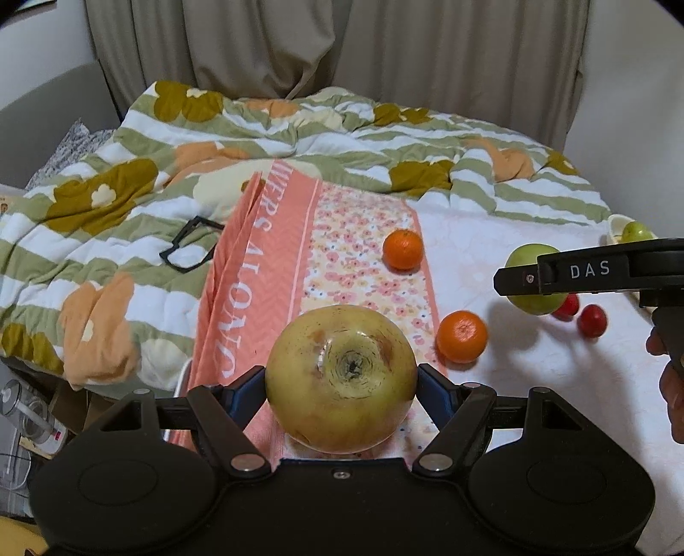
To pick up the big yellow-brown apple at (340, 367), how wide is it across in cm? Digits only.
6.3

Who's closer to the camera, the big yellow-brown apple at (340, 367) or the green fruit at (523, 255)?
big yellow-brown apple

